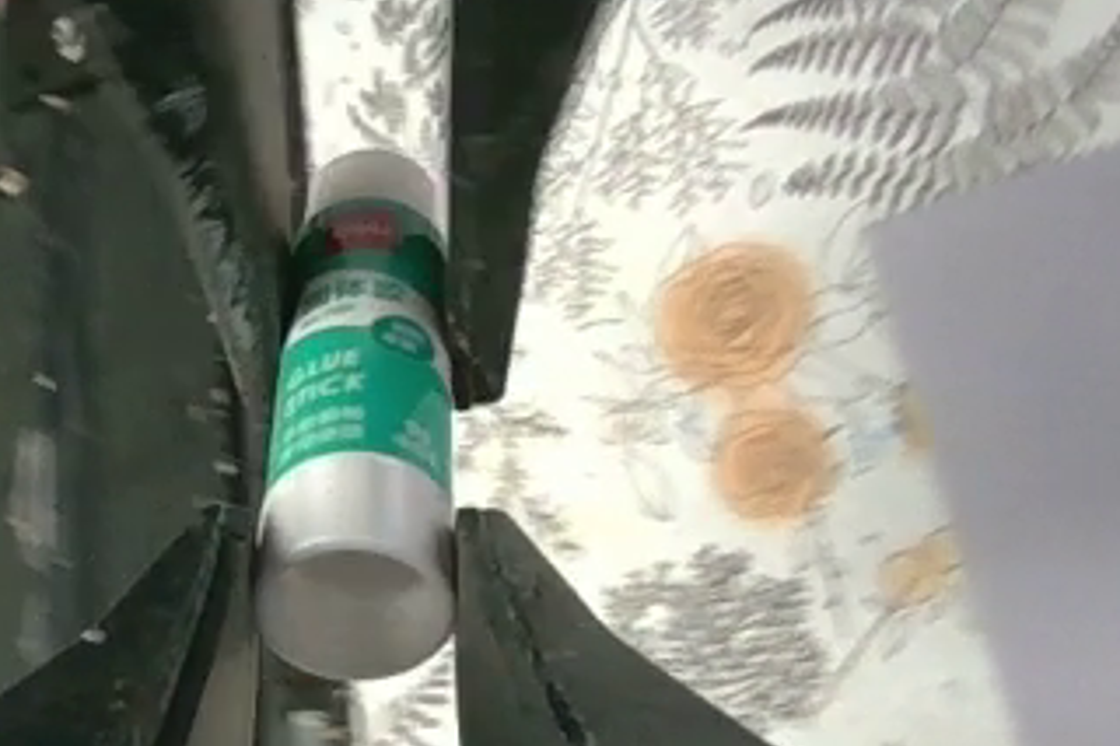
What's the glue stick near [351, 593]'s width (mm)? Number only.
18
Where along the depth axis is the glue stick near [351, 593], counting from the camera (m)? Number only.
0.14
